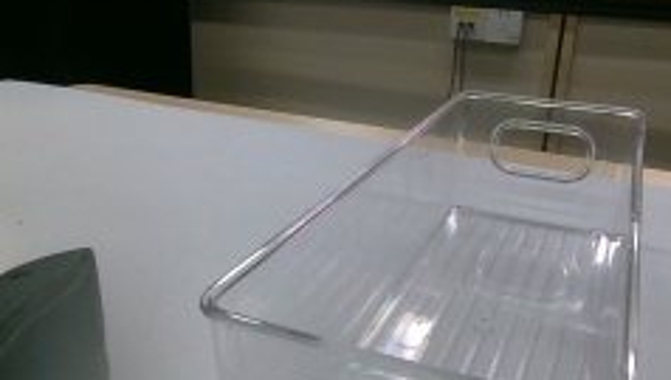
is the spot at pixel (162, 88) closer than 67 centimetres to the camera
no
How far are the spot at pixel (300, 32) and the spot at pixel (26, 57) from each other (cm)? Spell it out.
sixty-eight centimetres
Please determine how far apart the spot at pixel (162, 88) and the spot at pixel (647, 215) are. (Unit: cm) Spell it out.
one hundred thirty-four centimetres
